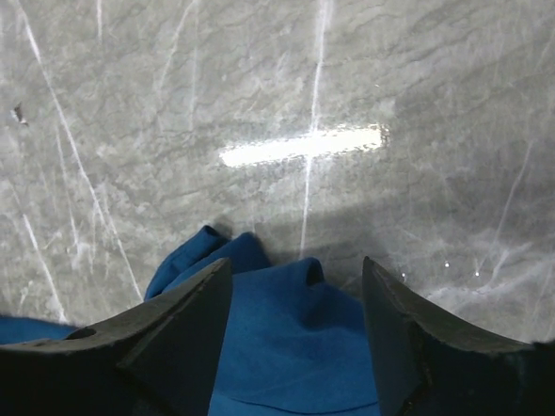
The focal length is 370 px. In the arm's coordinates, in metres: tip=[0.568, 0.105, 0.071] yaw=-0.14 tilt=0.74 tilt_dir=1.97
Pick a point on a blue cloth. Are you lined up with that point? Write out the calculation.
Blue cloth: pixel (295, 383)
Where the gripper would land, going straight down: (340, 233)
Error right in the picture ≈ -0.019 m
Error up in the picture ≈ -0.087 m
Picture right, in the arm's axes = (cos(yaw), sin(yaw)) = (cos(-0.14), sin(-0.14)) = (0.990, -0.140)
Picture up, in the arm's axes = (-sin(yaw), cos(yaw)) = (0.140, 0.990)
Move = error right · picture right + error up · picture up = -0.019 · (0.990, -0.140) + (-0.087) · (0.140, 0.990) = (-0.031, -0.083) m
New position = tip + move = (0.568, 0.105) + (-0.031, -0.083) = (0.537, 0.022) m
Distance to move = √((-0.031)² + (-0.083)²) = 0.089 m
Lined up (within 0.02 m)? 0.089 ≥ 0.02, so no
